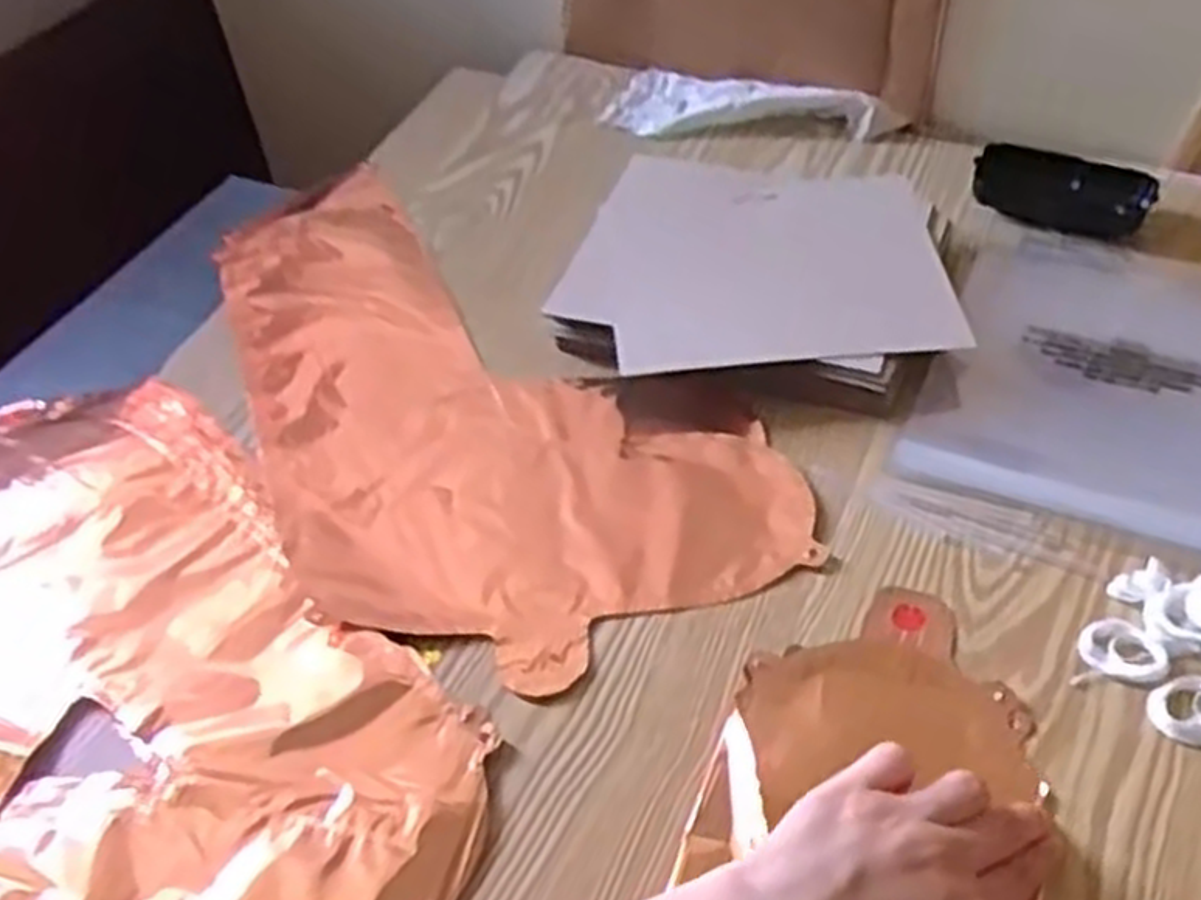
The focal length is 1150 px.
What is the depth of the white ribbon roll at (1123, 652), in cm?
51.1
